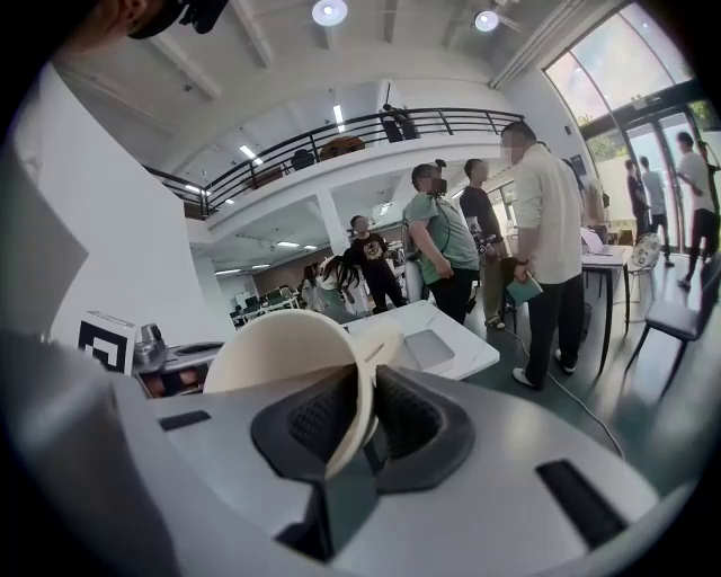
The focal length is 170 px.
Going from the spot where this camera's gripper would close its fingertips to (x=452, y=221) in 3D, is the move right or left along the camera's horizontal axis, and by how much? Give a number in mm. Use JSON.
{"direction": "right", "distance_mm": 597}

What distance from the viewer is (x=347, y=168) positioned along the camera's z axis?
2476 mm

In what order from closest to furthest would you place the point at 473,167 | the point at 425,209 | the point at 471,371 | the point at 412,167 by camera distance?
the point at 471,371, the point at 425,209, the point at 473,167, the point at 412,167

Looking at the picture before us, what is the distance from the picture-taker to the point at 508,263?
1.141 m

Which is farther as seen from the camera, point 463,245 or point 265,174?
point 265,174

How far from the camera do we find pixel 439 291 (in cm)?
115.2

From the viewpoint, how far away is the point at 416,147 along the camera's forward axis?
230.3cm

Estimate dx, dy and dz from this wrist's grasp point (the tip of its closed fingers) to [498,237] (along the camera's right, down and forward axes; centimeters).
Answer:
(136.6, -50.9, 129.1)

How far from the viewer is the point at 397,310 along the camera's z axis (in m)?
1.043

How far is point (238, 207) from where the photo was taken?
8.224ft

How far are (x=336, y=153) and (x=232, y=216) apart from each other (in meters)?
2.347

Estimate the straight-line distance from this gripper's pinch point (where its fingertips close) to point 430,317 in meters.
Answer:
0.789

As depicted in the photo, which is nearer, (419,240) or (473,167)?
(419,240)

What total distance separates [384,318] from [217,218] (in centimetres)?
358.5

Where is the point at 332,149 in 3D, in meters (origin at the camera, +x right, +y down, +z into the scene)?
(-0.583, -2.612, 2.782)

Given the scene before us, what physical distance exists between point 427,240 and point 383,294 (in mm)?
1248

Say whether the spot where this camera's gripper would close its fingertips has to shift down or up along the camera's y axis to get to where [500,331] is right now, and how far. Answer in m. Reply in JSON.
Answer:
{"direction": "down", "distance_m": 0.481}

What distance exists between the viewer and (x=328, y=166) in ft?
7.883

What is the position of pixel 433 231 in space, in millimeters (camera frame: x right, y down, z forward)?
(468, -340, 1051)

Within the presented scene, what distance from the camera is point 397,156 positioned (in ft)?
7.911

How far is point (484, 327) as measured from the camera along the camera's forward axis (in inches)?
66.97

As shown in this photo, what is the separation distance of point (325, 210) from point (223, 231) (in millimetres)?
2092

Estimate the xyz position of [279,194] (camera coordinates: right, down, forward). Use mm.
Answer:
(-1430, -1528, 2562)

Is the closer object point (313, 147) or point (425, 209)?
point (425, 209)

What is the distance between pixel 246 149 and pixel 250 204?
372.9 cm

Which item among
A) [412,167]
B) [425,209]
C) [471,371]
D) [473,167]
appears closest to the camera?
[471,371]

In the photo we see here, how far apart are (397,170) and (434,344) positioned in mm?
2858
